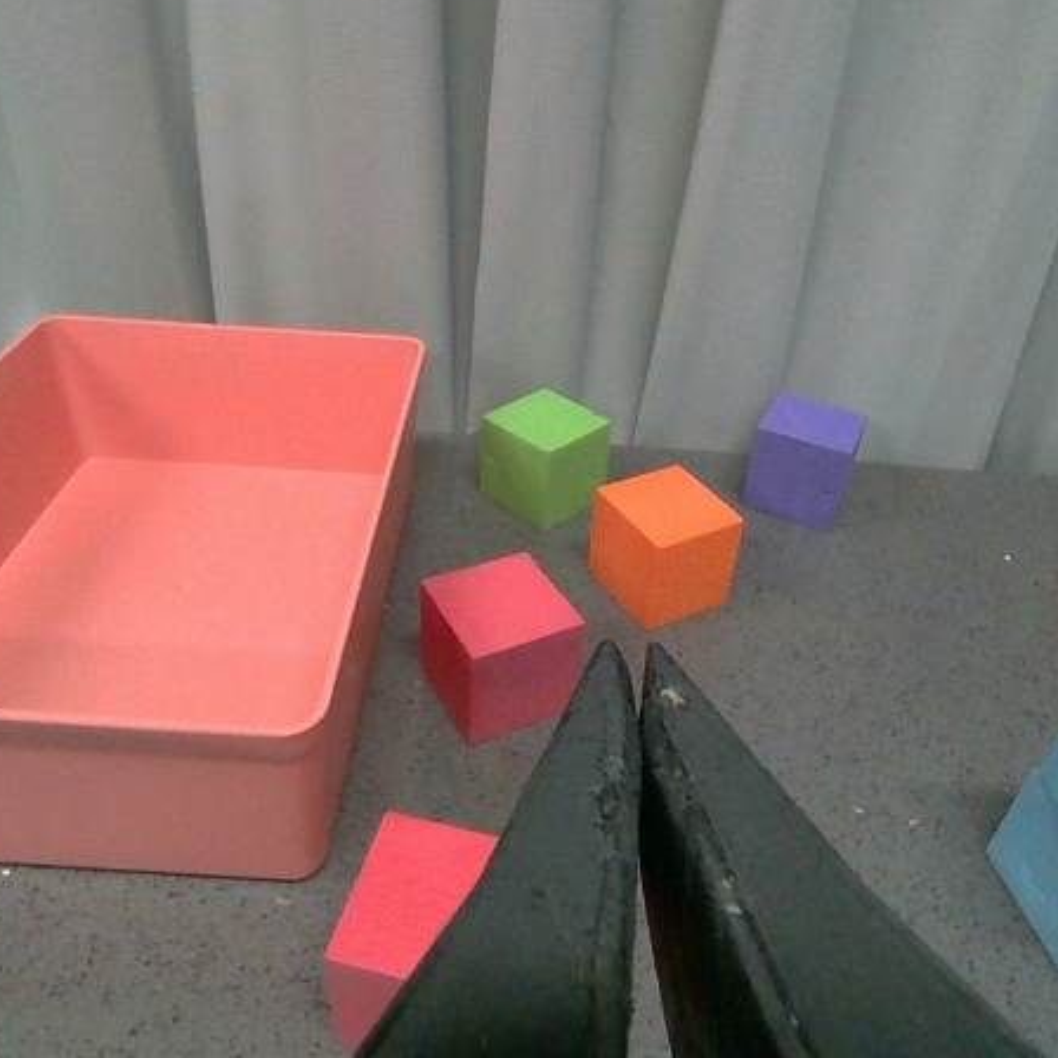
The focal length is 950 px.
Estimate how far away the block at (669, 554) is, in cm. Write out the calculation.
Actual size ≈ 8.6 cm
Edge pixels: (643, 475), (690, 616)
Size in the image = √((690 - 643)² + (616 - 475)²) = 149 px
Distance = focal length × actual size / size in the image = 950 × 8.6 / 149 = 54.8 cm
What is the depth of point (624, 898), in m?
0.07
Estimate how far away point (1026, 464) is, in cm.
71.4
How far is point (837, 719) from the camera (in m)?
0.49
